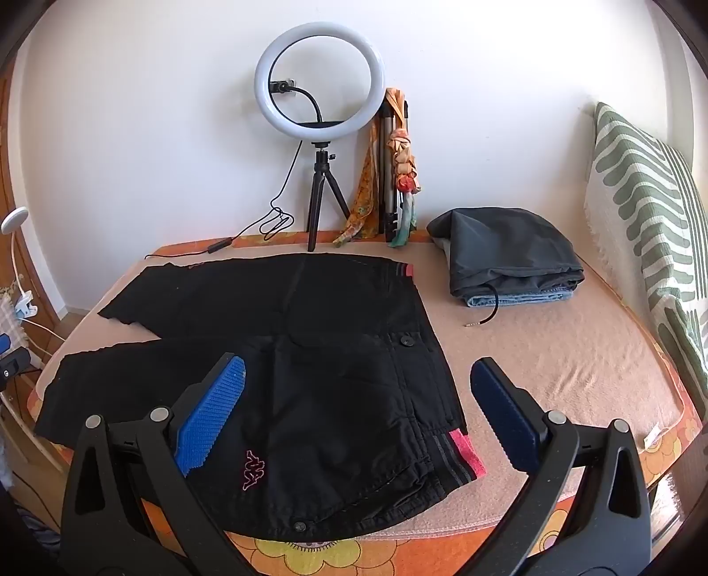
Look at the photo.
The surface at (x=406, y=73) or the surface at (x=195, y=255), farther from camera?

surface at (x=195, y=255)

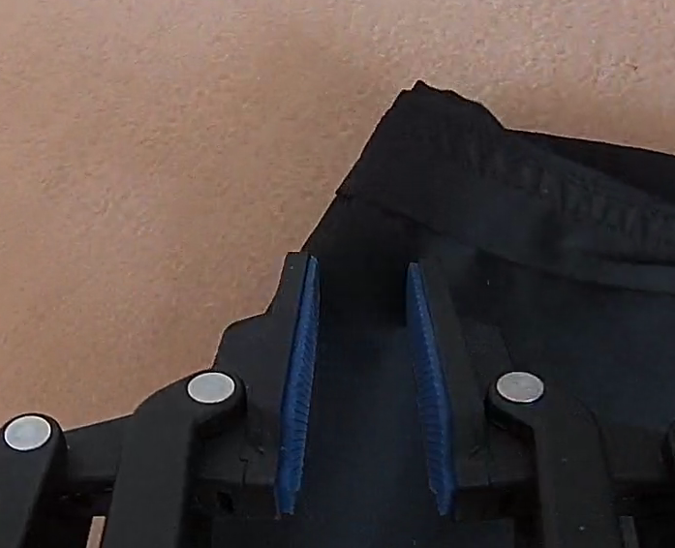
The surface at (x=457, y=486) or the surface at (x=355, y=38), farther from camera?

surface at (x=355, y=38)

